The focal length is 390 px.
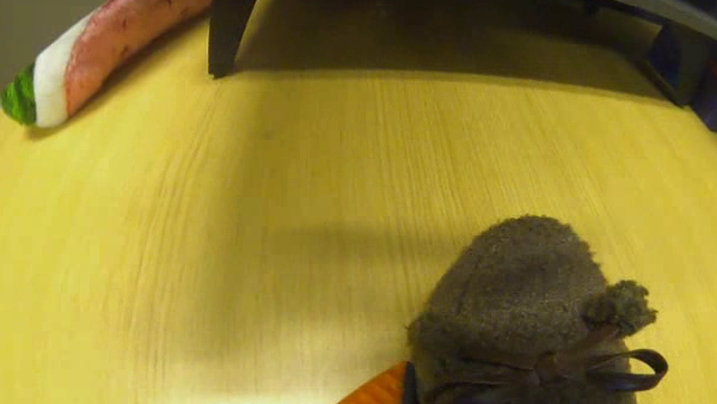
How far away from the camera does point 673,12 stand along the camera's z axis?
188 millimetres

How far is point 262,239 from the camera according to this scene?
0.187 m

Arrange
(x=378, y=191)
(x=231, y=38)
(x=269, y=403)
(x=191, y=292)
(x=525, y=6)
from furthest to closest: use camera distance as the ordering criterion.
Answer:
1. (x=525, y=6)
2. (x=231, y=38)
3. (x=378, y=191)
4. (x=191, y=292)
5. (x=269, y=403)

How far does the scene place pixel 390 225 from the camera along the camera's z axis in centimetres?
19.3

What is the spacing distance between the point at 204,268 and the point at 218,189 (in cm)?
5.3

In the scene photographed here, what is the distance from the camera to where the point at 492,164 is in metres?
0.221

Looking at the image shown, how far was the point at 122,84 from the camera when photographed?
278 millimetres

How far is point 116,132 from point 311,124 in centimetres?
15.1

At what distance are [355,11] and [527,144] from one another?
0.248 m

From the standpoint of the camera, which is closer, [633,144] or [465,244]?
[465,244]

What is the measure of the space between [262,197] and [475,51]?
23.9 centimetres

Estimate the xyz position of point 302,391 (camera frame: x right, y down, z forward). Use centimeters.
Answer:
(-2.7, 8.9, 14.1)

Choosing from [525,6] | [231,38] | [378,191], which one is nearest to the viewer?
[378,191]

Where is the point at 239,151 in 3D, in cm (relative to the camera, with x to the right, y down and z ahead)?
(-7.3, -3.5, 22.4)

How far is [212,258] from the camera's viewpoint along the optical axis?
7.10 inches

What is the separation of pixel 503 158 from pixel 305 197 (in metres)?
0.124

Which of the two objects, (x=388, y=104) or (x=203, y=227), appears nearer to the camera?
(x=203, y=227)

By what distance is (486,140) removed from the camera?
23.4cm

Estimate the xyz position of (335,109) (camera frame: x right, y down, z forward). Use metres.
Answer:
(-0.017, -0.070, 0.249)

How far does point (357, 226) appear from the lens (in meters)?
0.192

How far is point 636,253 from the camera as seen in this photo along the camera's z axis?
0.179 meters

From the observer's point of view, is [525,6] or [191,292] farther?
[525,6]

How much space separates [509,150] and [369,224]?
110 mm
